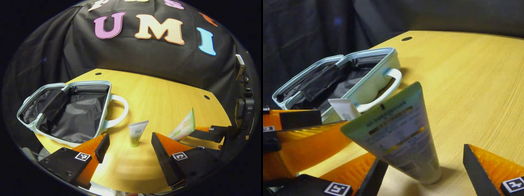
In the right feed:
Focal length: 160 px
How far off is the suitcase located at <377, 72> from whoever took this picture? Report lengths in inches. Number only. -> 13.5
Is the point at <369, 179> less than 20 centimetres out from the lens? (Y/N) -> Y
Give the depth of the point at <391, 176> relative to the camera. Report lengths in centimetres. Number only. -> 20.3
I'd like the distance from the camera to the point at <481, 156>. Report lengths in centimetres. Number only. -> 10.9
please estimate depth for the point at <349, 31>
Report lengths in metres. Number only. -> 1.028
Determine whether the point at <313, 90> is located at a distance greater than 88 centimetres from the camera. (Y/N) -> N
